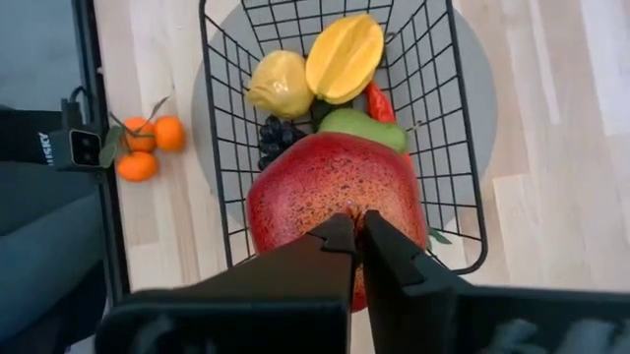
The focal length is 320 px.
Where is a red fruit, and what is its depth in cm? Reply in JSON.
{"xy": [340, 173], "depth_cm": 11.5}
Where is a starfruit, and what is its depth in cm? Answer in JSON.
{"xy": [346, 52], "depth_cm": 31.7}
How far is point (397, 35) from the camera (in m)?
0.38
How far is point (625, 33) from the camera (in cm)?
37.7
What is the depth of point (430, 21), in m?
0.39
